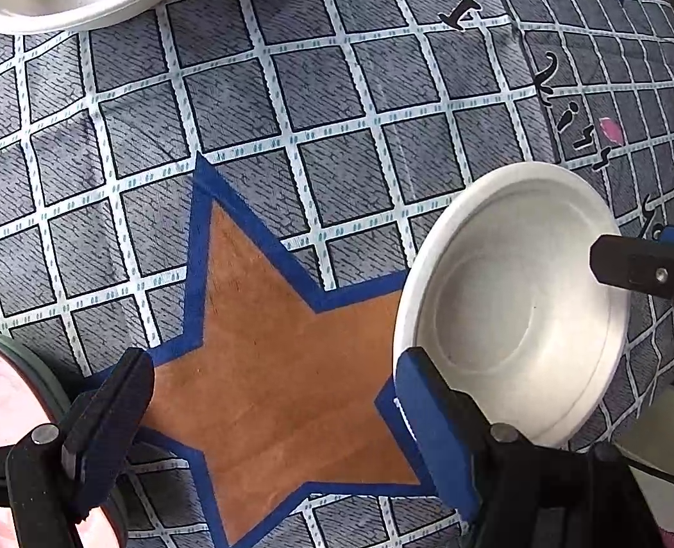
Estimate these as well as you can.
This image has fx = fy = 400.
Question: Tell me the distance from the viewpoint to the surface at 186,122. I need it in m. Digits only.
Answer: 0.170

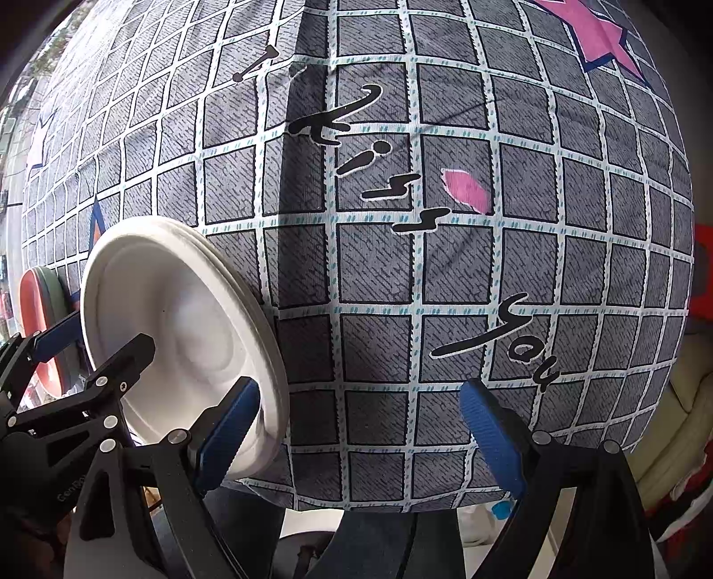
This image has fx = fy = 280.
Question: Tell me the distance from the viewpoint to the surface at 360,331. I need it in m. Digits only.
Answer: 0.193

